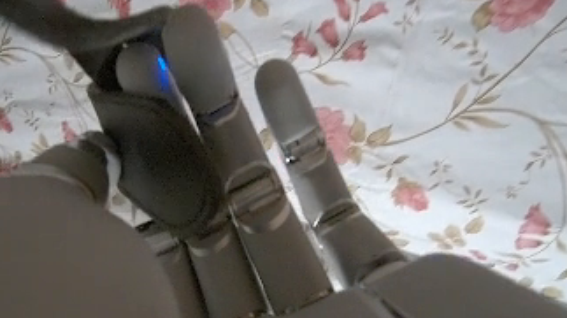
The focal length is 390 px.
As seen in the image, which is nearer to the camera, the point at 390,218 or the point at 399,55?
the point at 399,55

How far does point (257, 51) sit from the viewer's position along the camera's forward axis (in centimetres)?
46.9

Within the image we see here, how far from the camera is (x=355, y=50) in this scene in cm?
45.7

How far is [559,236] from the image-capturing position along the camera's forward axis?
1.647 ft

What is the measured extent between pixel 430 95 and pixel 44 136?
1.709ft

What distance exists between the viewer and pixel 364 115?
47.9 centimetres

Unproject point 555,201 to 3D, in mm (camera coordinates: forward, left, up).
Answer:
(489, -281, -47)

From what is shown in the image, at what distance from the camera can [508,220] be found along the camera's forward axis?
19.74 inches

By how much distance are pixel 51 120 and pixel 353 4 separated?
1.402 feet

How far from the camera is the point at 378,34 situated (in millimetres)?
451

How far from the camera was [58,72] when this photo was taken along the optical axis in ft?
1.68

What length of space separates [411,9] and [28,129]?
52.9cm

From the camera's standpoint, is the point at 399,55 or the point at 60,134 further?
the point at 60,134

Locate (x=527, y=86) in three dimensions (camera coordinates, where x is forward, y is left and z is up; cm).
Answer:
(45.5, -22.7, 5.8)

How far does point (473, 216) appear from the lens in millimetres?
506

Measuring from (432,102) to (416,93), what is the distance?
18 mm

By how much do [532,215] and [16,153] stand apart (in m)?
0.71

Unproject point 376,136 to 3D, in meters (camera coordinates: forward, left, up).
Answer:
(0.485, -0.099, 0.020)

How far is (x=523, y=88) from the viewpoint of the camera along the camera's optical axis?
0.46m

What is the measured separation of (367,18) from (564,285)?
379 millimetres

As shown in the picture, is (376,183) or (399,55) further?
(376,183)
